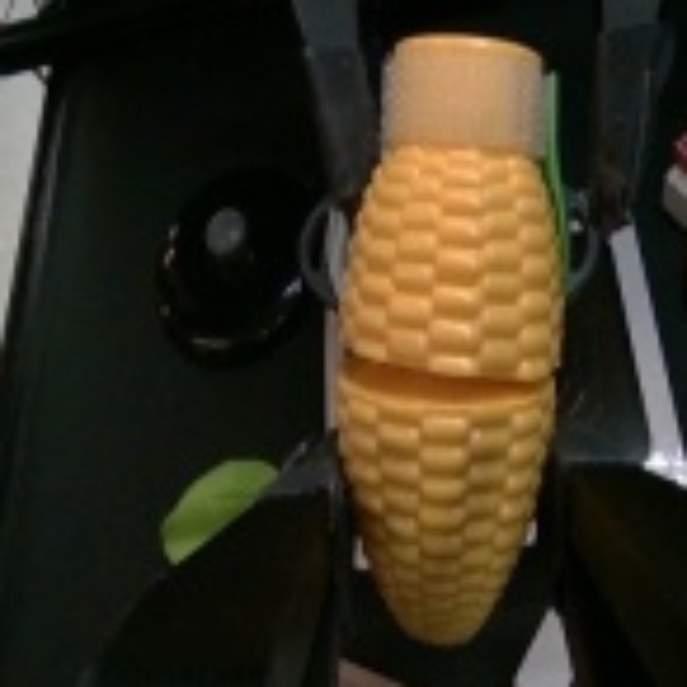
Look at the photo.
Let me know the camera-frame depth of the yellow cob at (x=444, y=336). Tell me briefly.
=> The yellow cob at (x=444, y=336) sits about 10 centimetres away.
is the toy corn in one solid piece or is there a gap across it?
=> there's a gap across its middle, so it looks split into two parts.
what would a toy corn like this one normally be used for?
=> it's normally used for pretend play, like make-believe cooking or cutting food.
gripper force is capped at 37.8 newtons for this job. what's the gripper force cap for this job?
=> 37.8 newtons
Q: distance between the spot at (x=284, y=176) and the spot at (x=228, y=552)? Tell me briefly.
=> Just about 44 centimetres.
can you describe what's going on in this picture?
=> a yellow toy corn cob sits between the dark jaws of a gripper, over a dark surface. off to the left there's a shiny black round object with a knob-like middle, and a green leaf-shaped piece is partly hidden behind the gripper.
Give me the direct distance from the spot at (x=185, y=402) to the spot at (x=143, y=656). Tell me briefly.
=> I get 41 centimetres.
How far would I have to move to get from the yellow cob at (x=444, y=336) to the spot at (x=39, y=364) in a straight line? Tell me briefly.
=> Around 47 centimetres.
